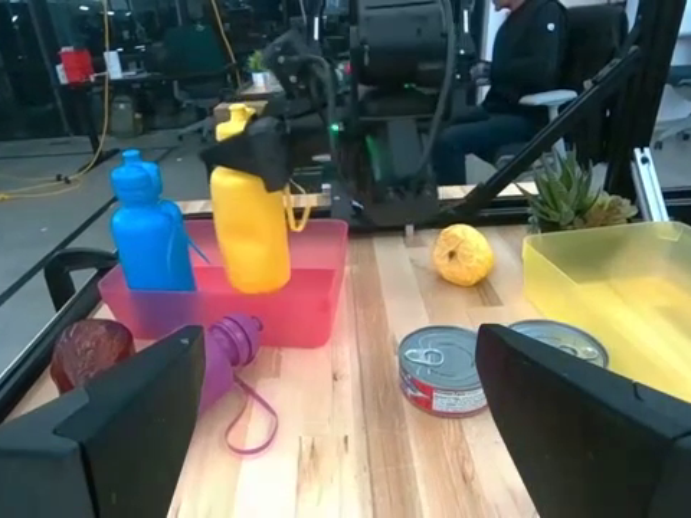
(1) At what distance from the camera does the surface at (193, 88) appear?
Solution: The depth is 4.497 m.
(2) At what distance from the camera does the surface at (300, 154) appear?
Solution: The depth is 0.414 m.
(3) At what distance from the camera does the surface at (87, 176) appear?
Solution: The depth is 3.901 m.
(4) At what distance from the camera does the surface at (265, 232) appear?
Solution: The depth is 0.465 m.
(5) At what distance from the camera does the surface at (621, 331) appear?
Solution: The depth is 0.397 m.
